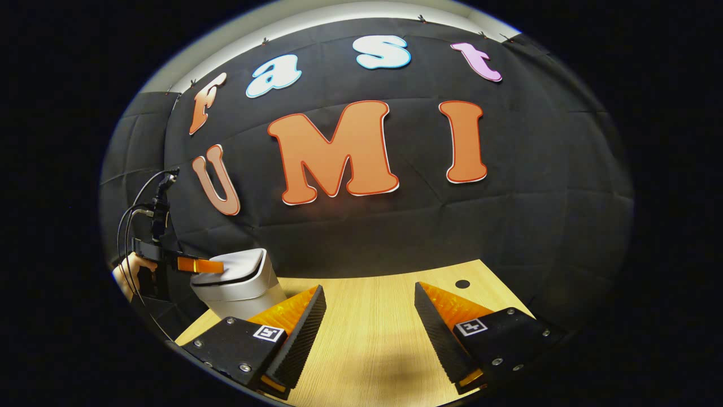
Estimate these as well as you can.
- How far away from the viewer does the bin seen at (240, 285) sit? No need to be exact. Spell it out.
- two hundred thirty-three millimetres
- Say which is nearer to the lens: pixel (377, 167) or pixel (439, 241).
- pixel (377, 167)
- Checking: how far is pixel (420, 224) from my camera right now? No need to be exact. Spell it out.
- four hundred seventy-two millimetres
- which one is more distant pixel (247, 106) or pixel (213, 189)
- pixel (213, 189)
